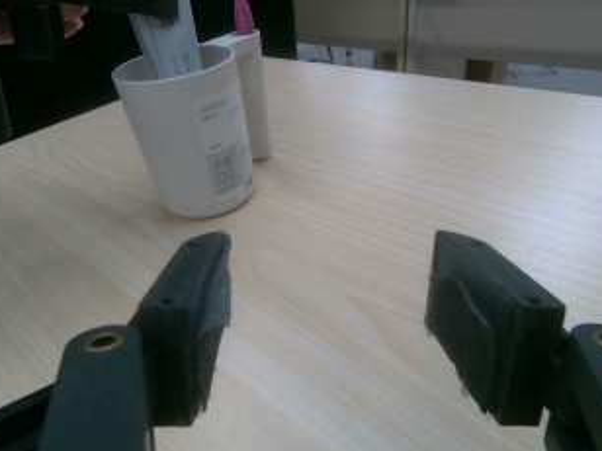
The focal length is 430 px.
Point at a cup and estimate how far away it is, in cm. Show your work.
Position in the image: (194, 137)
Edges: (139, 144), (245, 123)
Apparent size = √((245 - 139)² + (144 - 123)²) = 108 px
Actual size ≈ 6.7 cm
Depth = focal length · actual size / apparent size = 430 · 6.7 / 108 = 26.7 cm
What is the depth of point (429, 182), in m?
0.296
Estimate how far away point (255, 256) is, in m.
0.252
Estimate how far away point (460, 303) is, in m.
0.083
